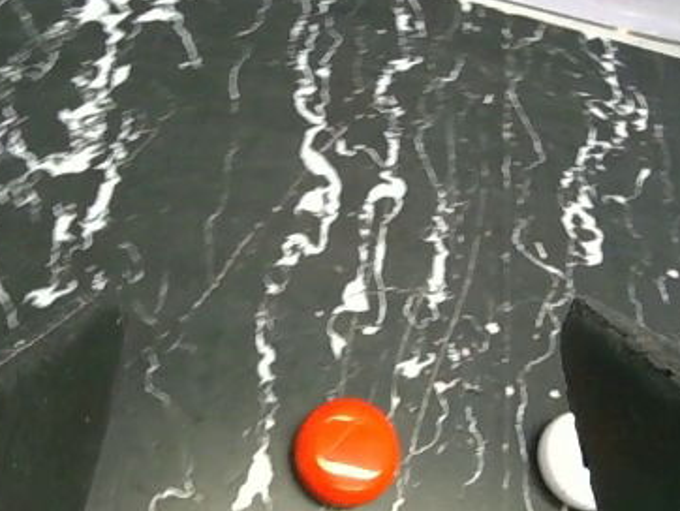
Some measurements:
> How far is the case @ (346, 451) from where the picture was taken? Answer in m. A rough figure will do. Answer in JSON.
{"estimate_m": 0.34}
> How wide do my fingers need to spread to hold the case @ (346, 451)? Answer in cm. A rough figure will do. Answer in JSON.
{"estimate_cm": 5}
